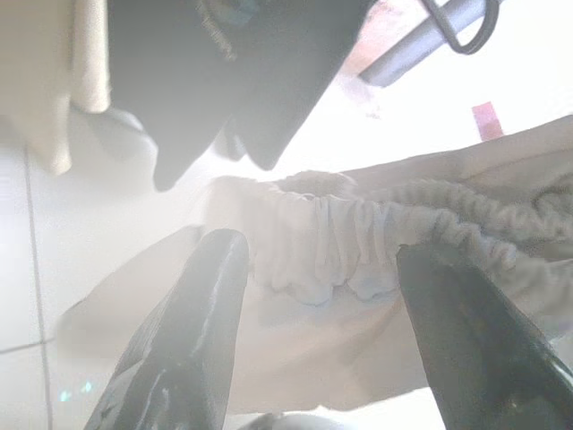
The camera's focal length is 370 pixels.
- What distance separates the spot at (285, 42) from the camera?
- Around 0.426m.
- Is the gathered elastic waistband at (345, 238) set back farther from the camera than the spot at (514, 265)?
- Yes.
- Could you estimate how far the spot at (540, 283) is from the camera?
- Around 0.093m.
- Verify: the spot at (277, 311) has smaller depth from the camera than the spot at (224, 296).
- No.
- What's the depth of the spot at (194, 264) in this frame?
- Around 0.081m.
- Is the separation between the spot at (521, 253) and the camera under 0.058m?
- No.
